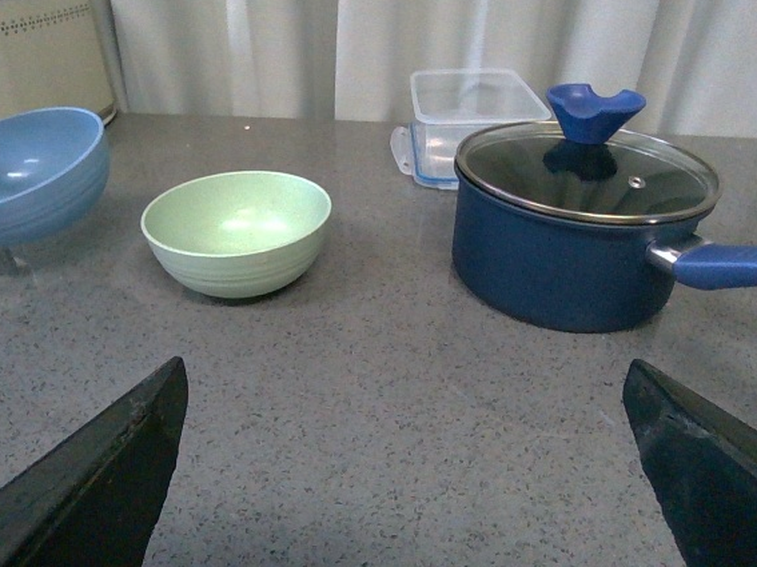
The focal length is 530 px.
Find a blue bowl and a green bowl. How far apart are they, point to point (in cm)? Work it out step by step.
Blue bowl: pixel (35, 167), depth ~ 44.0 cm
Green bowl: pixel (236, 234), depth ~ 42.5 cm
Difference across the image ~ 18.1 cm
Depth difference = 44.0 - 42.5 = 1.5 cm
Total distance = sqrt(difference across the image**2 + depth difference**2) = sqrt(18.1**2 + 1.5**2) = 18.2 cm
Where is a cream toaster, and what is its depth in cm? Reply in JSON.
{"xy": [18, 39], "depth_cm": 53.9}
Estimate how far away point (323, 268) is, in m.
0.41
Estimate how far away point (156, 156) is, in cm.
62.5
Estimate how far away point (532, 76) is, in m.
0.68
